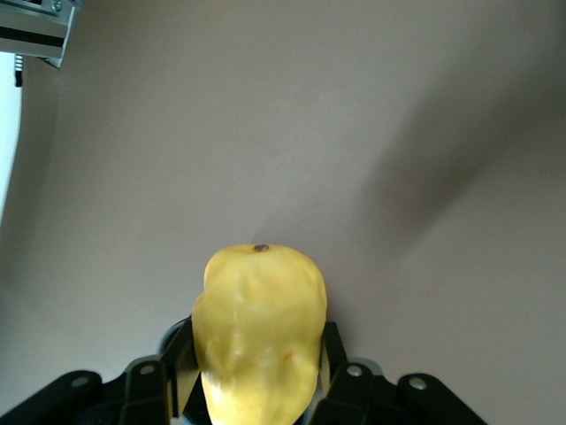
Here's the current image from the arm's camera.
Input: Please tell me the depth of the spot at pixel (x=459, y=337) as seen from the camera.
Output: Approximately 33.8 cm.
Input: Which has the lower depth value, the spot at pixel (x=464, y=258) or the spot at pixel (x=35, y=160)?
Output: The nearer one is the spot at pixel (x=464, y=258).
Input: Which one is more in the foreground, the spot at pixel (x=309, y=380) or the spot at pixel (x=399, y=22)?
Output: Looks like the spot at pixel (x=309, y=380).
Input: How far back from the lens is the spot at pixel (x=382, y=110)?
Output: Approximately 29.7 cm.
Input: How far away from the viewer does the spot at pixel (x=497, y=228) sit?
Output: Somewhere near 29.6 cm.
